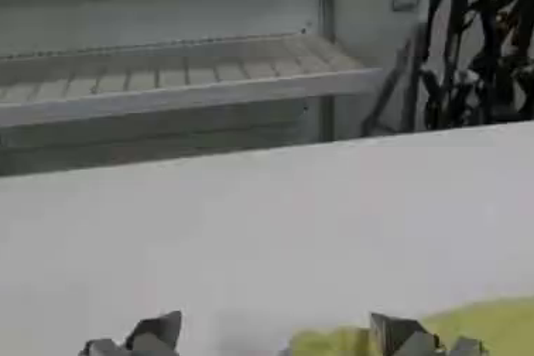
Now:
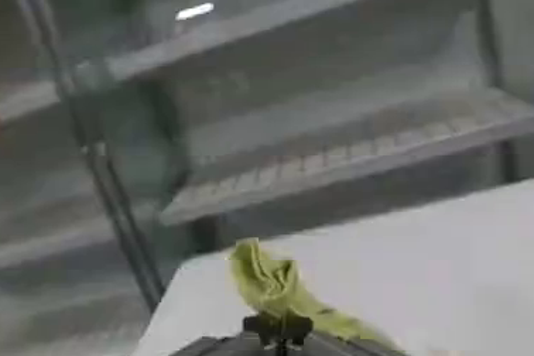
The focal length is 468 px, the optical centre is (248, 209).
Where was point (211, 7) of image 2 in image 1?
out of view
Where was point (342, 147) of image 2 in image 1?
[150, 72]
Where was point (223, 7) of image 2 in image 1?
out of view
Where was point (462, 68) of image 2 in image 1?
[296, 8]
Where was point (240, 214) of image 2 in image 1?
[20, 137]
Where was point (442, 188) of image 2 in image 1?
[259, 140]
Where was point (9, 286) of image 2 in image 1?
out of view
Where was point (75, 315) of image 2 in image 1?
out of view
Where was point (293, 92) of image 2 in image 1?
out of view
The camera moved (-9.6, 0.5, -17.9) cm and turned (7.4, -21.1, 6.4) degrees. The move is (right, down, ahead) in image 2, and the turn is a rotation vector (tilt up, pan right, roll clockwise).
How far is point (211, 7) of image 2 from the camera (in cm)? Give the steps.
In image 1: out of view, so can't triangulate
Estimated depth: about 132.3 cm
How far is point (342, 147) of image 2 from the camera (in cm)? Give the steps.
In image 1: (150, 72)
Lens distortion: small
Corrected for the turn = (150, 72) rotated by (-7.4, 21.1, -6.4) degrees = (314, 139)
Shift in x = 314 - 342 = -28 px
Pixels from centre = 314 - 248 = 66 px
Depth = (focal length * move right - pixels from centre * move ahead) / shift = (468 * (-9.6) - 66 * (-17.9)) / (-28) = (-4492.8 - (-1181.4)) / (-28) = -3311.4 / (-28) = 118.3 cm
